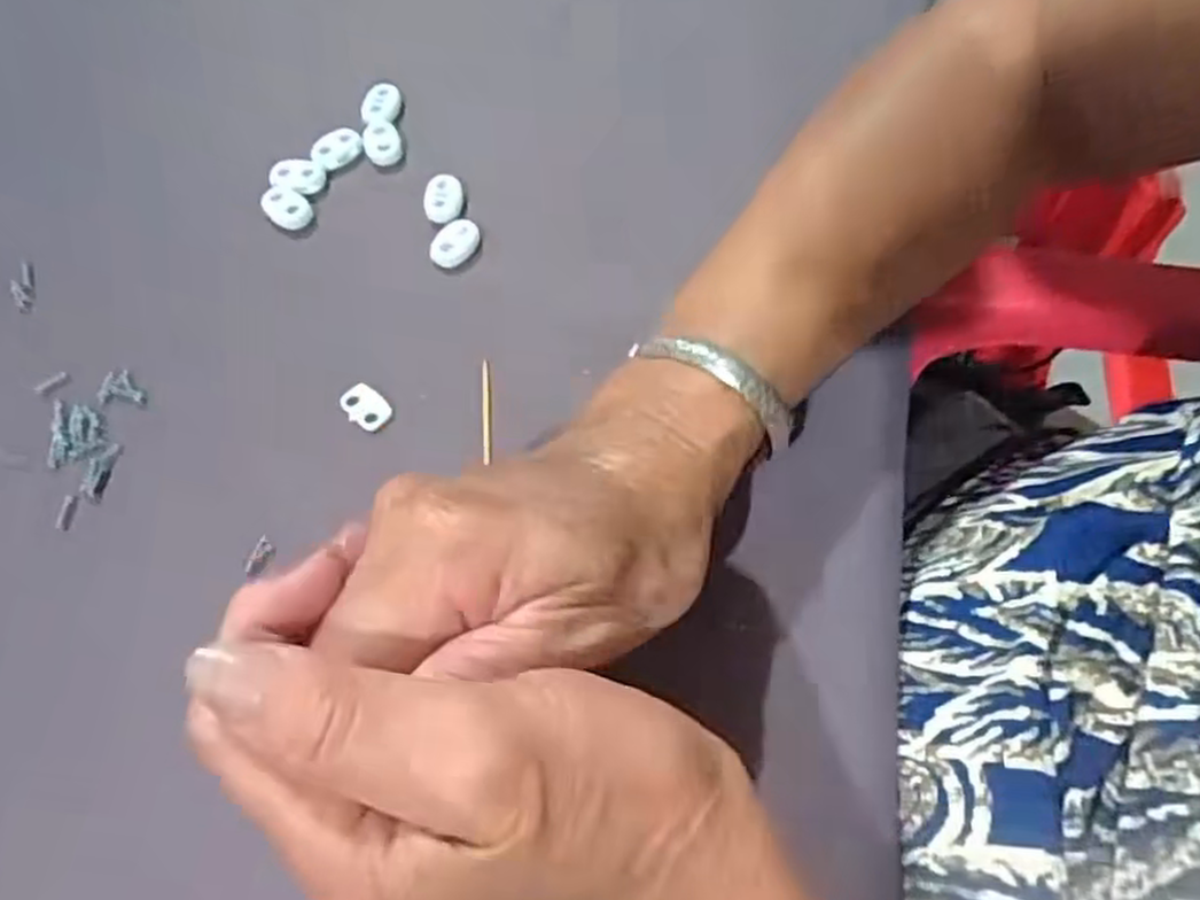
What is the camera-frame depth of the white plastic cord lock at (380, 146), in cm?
35.9
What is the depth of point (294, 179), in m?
0.345
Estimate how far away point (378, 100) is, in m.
0.365
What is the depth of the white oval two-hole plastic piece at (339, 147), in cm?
35.6
